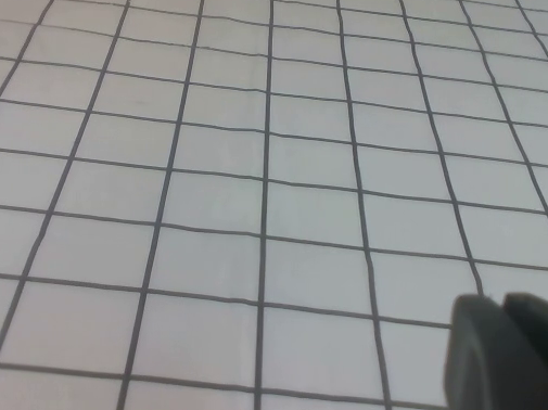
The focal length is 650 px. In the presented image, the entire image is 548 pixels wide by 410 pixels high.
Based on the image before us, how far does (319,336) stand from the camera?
0.27m

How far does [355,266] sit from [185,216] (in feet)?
0.27

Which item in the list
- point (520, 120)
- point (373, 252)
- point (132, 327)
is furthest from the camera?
point (520, 120)

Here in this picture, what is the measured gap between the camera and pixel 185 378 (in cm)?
24.2

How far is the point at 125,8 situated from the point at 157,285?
0.796 ft

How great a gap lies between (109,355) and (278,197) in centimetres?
11.8

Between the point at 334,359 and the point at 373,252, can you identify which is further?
the point at 373,252

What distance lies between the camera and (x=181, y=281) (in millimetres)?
276

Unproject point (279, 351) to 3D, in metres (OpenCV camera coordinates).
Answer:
(0.002, 0.058, 0.257)

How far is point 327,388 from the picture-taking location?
0.814 feet

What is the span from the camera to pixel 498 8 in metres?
0.52

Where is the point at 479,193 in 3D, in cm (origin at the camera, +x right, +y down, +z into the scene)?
(10.6, -0.6, 34.7)

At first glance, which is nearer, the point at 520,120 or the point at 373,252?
the point at 373,252

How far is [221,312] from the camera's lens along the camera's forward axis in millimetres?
267

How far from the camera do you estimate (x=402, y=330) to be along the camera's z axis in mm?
274

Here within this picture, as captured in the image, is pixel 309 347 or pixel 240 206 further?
pixel 240 206

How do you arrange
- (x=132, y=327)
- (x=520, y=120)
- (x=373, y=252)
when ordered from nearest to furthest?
(x=132, y=327), (x=373, y=252), (x=520, y=120)

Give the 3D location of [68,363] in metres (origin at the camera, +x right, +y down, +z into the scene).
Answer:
(-0.076, 0.059, 0.240)

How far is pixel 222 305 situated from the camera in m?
0.27

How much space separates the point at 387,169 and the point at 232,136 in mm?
85

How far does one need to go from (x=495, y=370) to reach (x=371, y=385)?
176 millimetres

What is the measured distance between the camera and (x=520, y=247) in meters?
0.32

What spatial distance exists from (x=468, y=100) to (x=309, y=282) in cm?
19.2
